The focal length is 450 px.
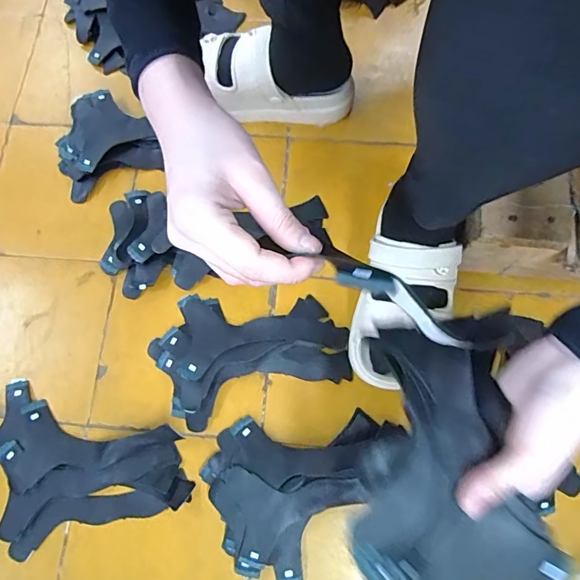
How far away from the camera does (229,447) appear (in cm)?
48.6

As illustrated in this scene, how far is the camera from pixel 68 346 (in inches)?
20.53

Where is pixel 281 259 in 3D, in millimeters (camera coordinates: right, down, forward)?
(-5, -16, 236)

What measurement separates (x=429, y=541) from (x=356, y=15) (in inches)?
26.40

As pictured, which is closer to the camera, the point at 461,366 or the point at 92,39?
the point at 461,366

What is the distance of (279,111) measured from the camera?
1.943 ft

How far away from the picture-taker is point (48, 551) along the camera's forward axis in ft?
1.51

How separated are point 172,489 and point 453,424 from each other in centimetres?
31.0

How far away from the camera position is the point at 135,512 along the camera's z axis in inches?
18.71

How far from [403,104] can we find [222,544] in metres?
0.60

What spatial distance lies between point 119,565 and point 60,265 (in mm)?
350

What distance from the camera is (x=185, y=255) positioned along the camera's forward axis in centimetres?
54.1

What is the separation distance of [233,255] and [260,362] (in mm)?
302

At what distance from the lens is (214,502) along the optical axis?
0.47 meters

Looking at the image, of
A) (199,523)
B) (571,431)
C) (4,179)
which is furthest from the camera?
(4,179)

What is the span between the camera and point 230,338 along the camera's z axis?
52.1cm

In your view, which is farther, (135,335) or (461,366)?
(135,335)

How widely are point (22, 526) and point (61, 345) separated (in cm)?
19.6

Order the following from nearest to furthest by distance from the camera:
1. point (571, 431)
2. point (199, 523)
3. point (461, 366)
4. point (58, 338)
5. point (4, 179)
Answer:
point (571, 431), point (461, 366), point (199, 523), point (58, 338), point (4, 179)

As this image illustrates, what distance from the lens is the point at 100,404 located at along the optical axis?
1.653 feet

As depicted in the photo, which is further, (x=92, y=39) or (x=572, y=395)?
(x=92, y=39)

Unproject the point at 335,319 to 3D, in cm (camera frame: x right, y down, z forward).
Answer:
(5.3, 3.6, 53.5)

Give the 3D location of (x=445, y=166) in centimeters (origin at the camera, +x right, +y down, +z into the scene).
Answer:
(10.3, -8.3, 30.4)
